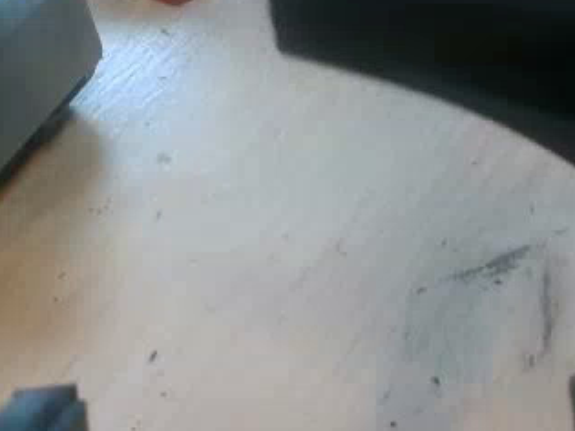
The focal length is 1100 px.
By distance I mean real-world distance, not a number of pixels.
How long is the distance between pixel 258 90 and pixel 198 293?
102mm

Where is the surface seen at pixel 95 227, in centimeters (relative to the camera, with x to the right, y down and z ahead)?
(-6.2, 0.4, 35.9)

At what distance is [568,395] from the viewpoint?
0.334 metres

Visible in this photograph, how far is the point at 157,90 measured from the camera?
409mm

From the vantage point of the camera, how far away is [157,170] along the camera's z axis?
38.0cm

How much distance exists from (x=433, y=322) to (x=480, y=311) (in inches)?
0.67

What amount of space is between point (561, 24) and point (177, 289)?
19.4 cm

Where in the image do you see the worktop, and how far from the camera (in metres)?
(307, 234), 0.367 metres

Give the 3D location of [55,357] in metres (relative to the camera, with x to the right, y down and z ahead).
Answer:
(-0.067, 0.041, 0.323)

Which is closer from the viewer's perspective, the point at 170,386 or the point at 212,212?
the point at 170,386

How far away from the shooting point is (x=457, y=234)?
1.229 ft

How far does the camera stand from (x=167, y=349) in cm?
32.9

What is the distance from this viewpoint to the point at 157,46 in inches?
16.77

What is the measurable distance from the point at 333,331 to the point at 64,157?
11.2 centimetres

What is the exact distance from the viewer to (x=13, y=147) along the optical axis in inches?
13.94

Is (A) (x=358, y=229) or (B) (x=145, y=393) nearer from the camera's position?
(B) (x=145, y=393)

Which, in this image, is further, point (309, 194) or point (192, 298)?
point (309, 194)

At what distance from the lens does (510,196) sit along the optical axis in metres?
0.391
